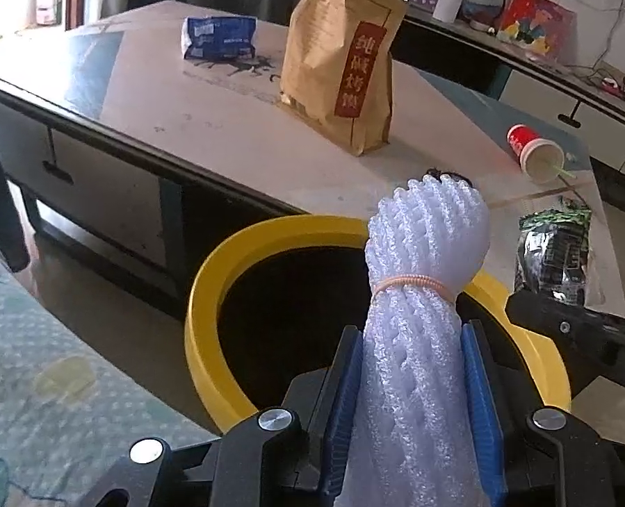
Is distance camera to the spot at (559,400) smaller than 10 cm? No.
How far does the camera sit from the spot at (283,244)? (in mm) 350 mm.
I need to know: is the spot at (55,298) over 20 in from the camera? Yes.
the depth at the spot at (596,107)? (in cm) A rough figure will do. 139 cm.
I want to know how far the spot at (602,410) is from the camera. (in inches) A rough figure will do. 37 in.
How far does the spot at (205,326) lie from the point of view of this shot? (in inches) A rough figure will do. 10 in.
